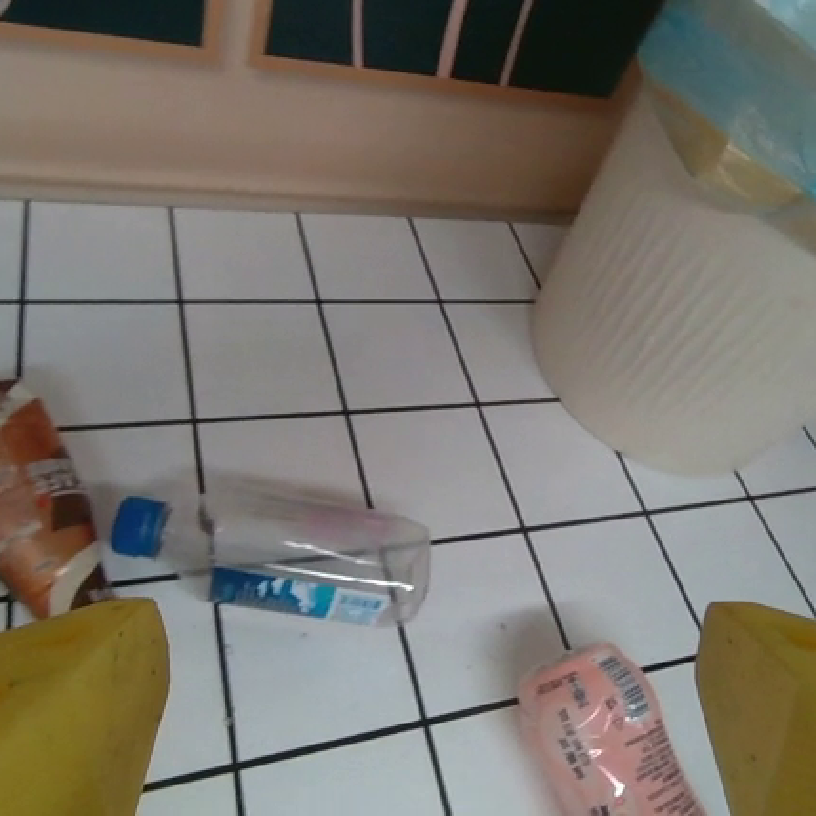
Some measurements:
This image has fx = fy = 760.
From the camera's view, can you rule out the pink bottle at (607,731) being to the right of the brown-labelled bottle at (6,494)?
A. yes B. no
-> B
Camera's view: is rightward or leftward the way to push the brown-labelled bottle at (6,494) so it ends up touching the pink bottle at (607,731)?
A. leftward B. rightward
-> B
